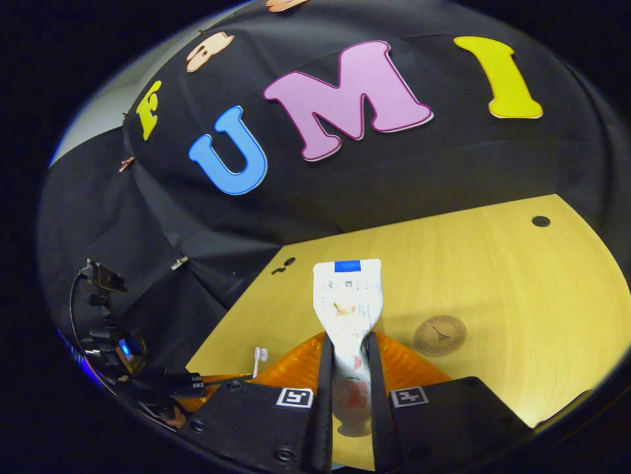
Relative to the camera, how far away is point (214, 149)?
598 millimetres

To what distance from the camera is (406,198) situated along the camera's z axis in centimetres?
57.4

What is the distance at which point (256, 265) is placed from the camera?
3.193ft

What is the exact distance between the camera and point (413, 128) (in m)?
0.42

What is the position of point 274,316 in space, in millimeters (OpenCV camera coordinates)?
(-125, 257, 561)

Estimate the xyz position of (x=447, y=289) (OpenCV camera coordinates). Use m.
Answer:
(0.256, 0.117, 0.342)

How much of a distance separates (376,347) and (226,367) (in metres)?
0.62

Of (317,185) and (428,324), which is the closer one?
(428,324)

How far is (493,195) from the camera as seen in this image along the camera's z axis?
437mm

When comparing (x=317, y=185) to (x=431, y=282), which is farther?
(x=317, y=185)

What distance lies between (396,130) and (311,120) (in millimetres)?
224

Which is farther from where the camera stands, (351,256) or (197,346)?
(197,346)

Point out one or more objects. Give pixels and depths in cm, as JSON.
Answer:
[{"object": "toothpaste", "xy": [347, 297], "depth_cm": 12.9}]

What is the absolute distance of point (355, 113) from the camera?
440 millimetres

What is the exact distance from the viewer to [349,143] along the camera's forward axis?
19.95 inches

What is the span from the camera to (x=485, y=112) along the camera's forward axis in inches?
11.56

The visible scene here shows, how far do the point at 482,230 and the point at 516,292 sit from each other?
0.24 meters

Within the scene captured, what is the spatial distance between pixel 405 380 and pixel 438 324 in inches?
11.49
